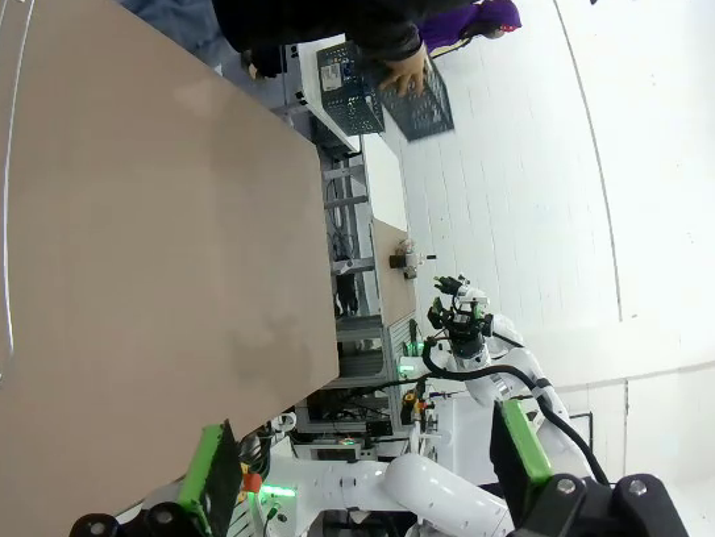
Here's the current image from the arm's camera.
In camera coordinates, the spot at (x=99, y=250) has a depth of 17.9 inches.
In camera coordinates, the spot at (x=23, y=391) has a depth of 13.1 inches.
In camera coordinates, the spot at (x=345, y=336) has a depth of 115.4 inches.
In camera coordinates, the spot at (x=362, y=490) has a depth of 35.0 inches.
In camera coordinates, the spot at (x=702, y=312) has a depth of 132.9 inches.
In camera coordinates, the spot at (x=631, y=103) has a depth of 144.7 inches.
